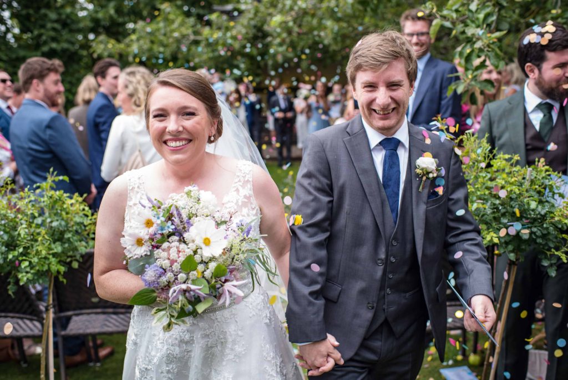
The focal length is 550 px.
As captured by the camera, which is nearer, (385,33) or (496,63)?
(385,33)

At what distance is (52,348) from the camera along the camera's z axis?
3627 millimetres

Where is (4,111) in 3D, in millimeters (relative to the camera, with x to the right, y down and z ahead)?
(-3200, -893, 6352)

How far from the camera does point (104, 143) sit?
20.4 feet

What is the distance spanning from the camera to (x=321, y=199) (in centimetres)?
244

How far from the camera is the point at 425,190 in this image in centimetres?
248

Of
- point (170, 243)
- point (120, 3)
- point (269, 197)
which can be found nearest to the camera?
point (170, 243)

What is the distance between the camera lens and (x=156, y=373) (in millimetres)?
2514

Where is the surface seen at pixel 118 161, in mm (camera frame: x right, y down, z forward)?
(-1586, -275, 5328)

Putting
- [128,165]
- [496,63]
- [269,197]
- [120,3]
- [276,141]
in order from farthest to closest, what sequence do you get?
[120,3] → [276,141] → [128,165] → [496,63] → [269,197]

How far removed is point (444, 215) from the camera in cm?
257

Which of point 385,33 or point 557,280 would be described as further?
point 557,280

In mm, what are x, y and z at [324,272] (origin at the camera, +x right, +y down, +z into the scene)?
(177, 358, 2406)

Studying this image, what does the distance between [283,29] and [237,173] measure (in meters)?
8.56

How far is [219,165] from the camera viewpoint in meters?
2.74

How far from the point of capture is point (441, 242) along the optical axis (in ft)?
8.45

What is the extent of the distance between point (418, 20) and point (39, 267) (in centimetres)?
362

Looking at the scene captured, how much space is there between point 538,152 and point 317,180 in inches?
72.1

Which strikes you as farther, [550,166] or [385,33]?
[550,166]

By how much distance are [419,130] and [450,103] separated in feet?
7.35

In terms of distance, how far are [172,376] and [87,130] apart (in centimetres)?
436

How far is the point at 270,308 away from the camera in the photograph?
2748mm

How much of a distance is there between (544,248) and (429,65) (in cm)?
218
